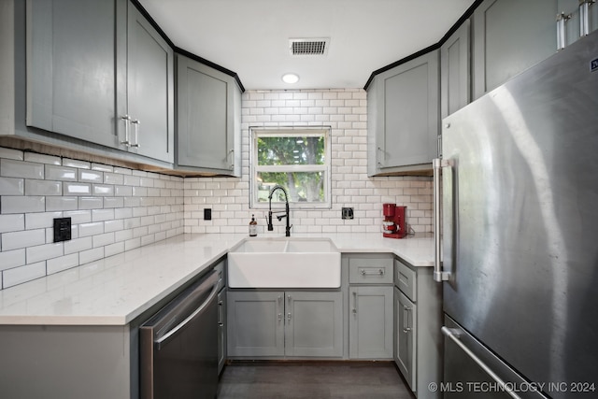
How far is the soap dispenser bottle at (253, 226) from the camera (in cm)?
224.6
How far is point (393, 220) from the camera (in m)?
2.146
